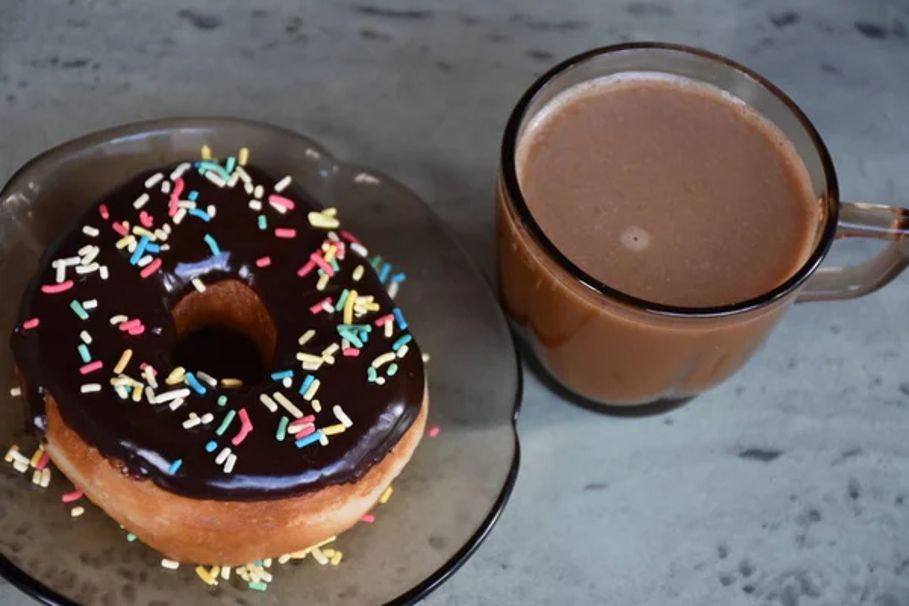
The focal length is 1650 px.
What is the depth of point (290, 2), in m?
0.48
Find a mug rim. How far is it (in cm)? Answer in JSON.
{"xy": [637, 300], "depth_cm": 35.9}
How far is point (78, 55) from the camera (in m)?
0.45
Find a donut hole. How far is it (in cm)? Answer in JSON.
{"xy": [224, 332], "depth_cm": 39.6}
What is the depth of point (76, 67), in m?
0.45
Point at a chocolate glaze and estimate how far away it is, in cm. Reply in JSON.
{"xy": [156, 349], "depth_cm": 36.3}
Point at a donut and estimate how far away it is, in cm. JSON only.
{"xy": [265, 349], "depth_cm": 38.9}
